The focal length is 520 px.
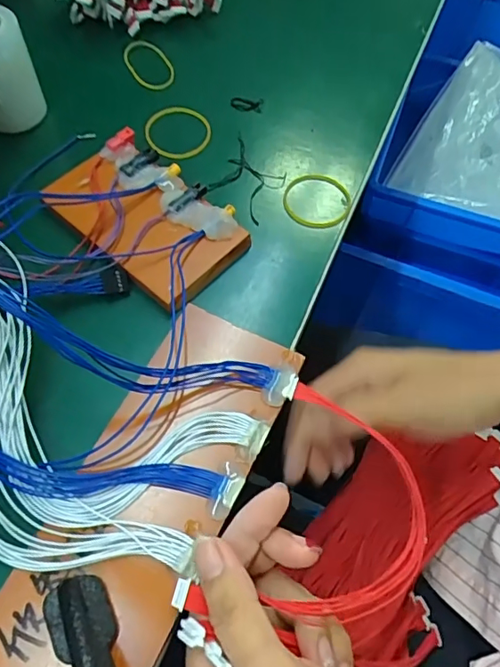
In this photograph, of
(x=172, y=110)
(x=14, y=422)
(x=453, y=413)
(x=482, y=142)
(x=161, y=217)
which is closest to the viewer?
(x=14, y=422)

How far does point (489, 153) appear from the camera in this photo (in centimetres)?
72.3

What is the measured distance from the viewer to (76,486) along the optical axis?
0.25 m

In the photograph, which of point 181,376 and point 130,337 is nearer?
point 181,376

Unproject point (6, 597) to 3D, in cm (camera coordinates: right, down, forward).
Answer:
(-10.5, 11.4, 22.7)

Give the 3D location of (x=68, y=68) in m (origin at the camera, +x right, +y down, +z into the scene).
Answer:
(-0.137, -0.201, 0.398)

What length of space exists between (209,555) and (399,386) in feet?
0.46

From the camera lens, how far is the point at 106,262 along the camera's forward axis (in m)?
0.31

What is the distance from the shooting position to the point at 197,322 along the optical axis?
11.63 inches

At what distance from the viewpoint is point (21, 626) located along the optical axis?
22.2 cm

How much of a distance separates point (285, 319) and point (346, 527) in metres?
0.16

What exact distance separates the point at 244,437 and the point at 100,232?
157 millimetres

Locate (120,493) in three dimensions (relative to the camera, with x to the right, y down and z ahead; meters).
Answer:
(-0.061, 0.075, 0.247)

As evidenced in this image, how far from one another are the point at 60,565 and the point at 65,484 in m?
0.04

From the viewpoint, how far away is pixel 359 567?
0.36m

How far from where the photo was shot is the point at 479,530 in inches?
15.13

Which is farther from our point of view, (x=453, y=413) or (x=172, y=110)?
(x=172, y=110)

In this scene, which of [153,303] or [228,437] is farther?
[153,303]

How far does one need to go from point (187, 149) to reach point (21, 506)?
254mm

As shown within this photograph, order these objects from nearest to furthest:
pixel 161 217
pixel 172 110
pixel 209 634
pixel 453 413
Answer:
pixel 209 634
pixel 453 413
pixel 161 217
pixel 172 110

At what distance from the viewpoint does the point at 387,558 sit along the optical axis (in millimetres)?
357

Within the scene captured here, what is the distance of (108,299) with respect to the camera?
308 mm

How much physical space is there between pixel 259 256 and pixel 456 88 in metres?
0.57
